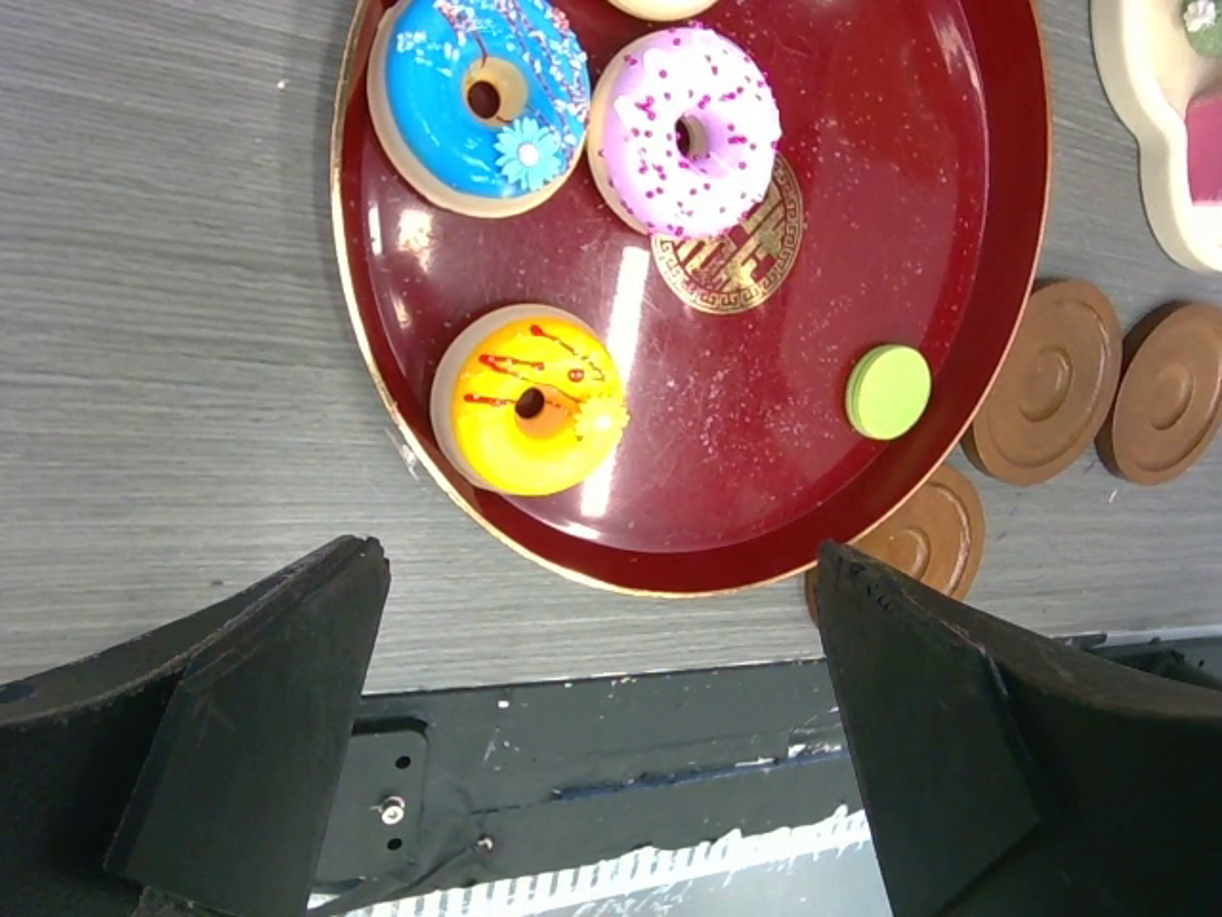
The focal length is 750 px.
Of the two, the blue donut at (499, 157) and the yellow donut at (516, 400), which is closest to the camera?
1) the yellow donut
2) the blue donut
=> 2
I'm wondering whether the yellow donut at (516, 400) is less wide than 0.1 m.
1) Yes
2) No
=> 1
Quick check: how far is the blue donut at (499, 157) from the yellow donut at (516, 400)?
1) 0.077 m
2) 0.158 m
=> 1
